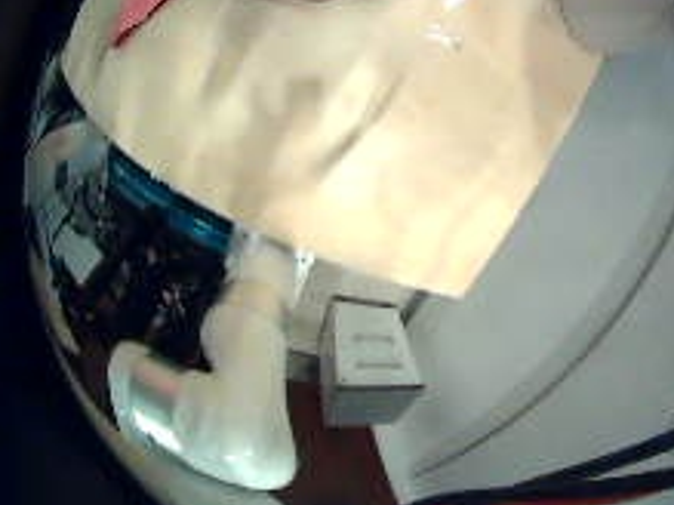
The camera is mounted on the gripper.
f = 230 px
Operator: Who's farther from the camera here, the surface at <432, 53> or the surface at <598, 361>?
Robot: The surface at <598, 361> is further.
Operator: Camera distance of the surface at <592, 4> (inches)? No need to be exact.
Robot: 2 in from the camera.
Operator: Which is further off, the surface at <577, 121> or the surface at <337, 386>?
Robot: That would be the surface at <337, 386>.
Operator: Say how far the surface at <432, 53> is from the surface at <598, 361>. (in inches) No need to be exact.
Robot: Roughly 33 in.
